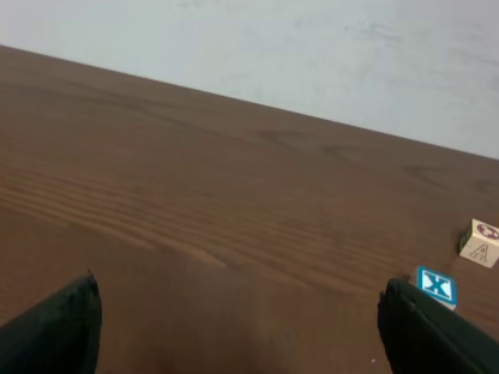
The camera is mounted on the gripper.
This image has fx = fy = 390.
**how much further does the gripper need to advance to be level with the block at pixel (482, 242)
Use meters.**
approx. 0.225 m

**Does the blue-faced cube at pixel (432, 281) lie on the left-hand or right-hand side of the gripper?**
right

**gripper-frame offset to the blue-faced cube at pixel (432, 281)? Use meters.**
right by 0.150 m, then down by 0.147 m, then forward by 0.162 m

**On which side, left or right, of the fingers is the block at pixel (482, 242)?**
right

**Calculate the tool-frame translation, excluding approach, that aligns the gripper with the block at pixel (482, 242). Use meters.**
right by 0.229 m, then down by 0.160 m

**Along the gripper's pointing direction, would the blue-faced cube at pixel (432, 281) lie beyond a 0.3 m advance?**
no

